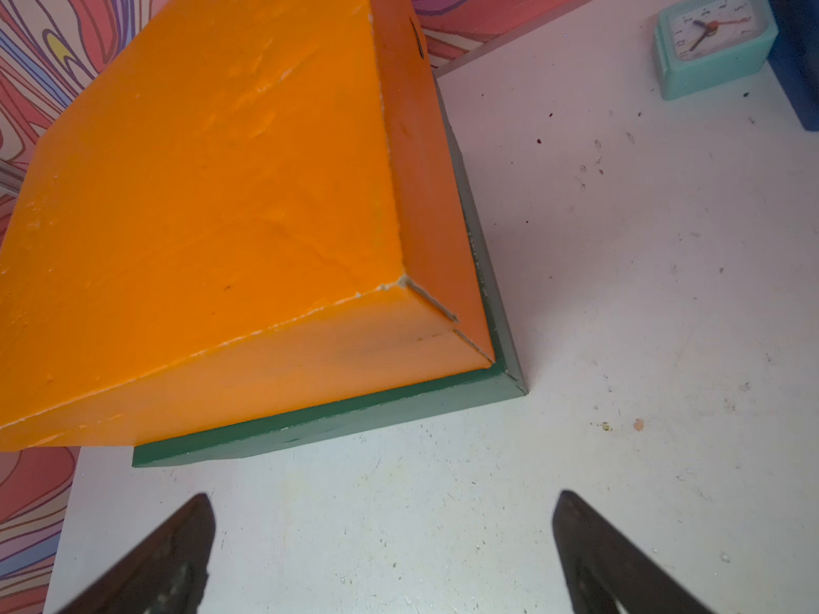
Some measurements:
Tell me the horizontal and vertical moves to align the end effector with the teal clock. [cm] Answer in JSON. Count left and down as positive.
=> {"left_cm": -24.9, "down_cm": -14.2}
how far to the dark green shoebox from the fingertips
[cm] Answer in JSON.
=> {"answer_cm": 12.6}
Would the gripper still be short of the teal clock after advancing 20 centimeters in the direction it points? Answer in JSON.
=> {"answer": true}
